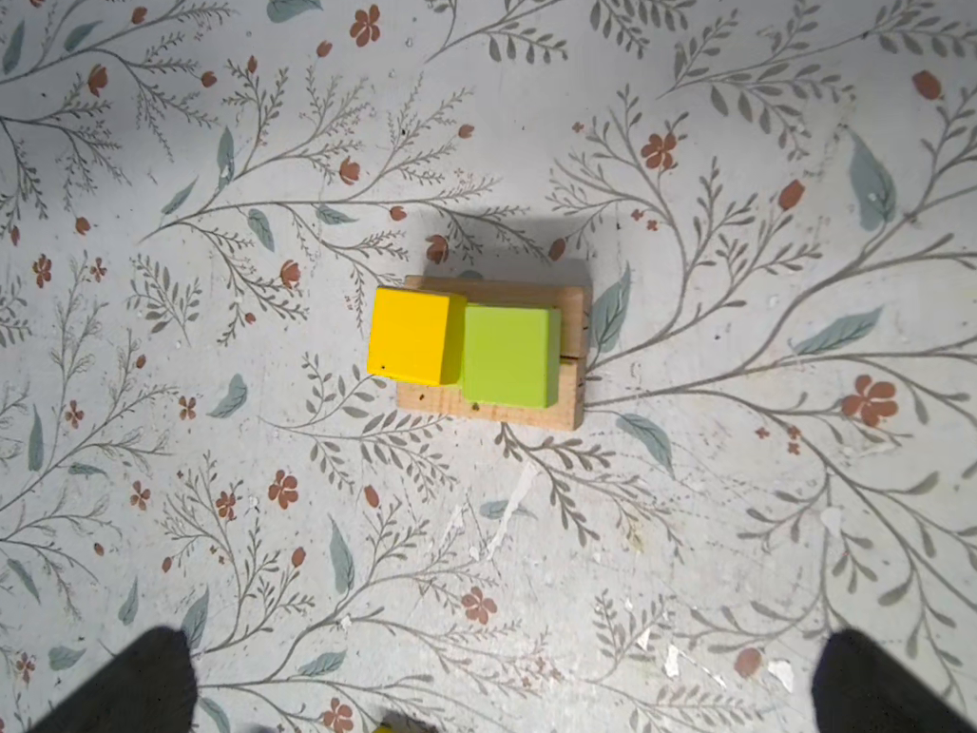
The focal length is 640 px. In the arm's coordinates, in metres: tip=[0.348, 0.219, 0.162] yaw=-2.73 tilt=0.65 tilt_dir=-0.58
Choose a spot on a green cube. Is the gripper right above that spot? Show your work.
Green cube: pixel (509, 338)
Where the gripper would land: (659, 472)
Offset right in the image ≈ -0.040 m
Offset up in the image ≈ 0.046 m
Image right, in the arm's axes = (cos(yaw), sin(yaw)) = (cos(-2.73), sin(-2.73)) = (-0.916, -0.400)
Image up, in the arm's axes = (-sin(yaw), cos(yaw)) = (0.400, -0.916)
Move = offset right × image right + offset up × image up = -0.040 × (-0.916, -0.400) + 0.046 × (0.400, -0.916) = (0.055, -0.026) m
Target = tip + move = (0.348, 0.219) + (0.055, -0.026) = (0.403, 0.193) m
Distance to move = √(0.055² + (-0.026)²) = 0.061 m
Lined up (within 0.02 m)? 0.061 ≥ 0.02, so no
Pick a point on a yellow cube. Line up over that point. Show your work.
Yellow cube: pixel (414, 346)
Where the gripper would land: (659, 472)
Offset right in the image ≈ -0.075 m
Offset up in the image ≈ 0.043 m
Image right, in the arm's axes = (cos(yaw), sin(yaw)) = (cos(-2.73), sin(-2.73)) = (-0.916, -0.400)
Image up, in the arm's axes = (-sin(yaw), cos(yaw)) = (0.400, -0.916)
Move = offset right × image right + offset up × image up = -0.075 × (-0.916, -0.400) + 0.043 × (0.400, -0.916) = (0.086, -0.009) m
Target = tip + move = (0.348, 0.219) + (0.086, -0.009) = (0.434, 0.210) m
Distance to move = √(0.086² + (-0.009)²) = 0.086 m
Lined up before the move (within 0.02 m)? 0.086 ≥ 0.02, so no
